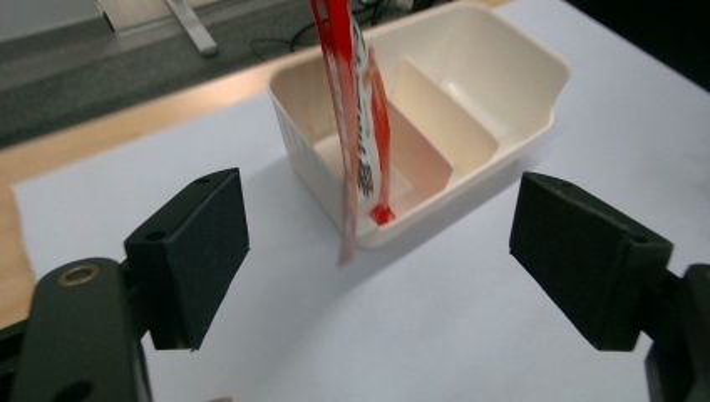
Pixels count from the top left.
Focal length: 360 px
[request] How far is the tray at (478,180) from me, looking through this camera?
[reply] About 0.308 m
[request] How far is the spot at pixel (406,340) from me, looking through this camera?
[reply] About 0.267 m
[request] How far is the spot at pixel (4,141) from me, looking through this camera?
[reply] About 1.095 m
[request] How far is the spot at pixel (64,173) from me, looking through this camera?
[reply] About 0.316 m
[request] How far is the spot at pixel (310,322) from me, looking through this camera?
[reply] About 0.269 m
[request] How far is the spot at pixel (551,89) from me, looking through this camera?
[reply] About 0.324 m
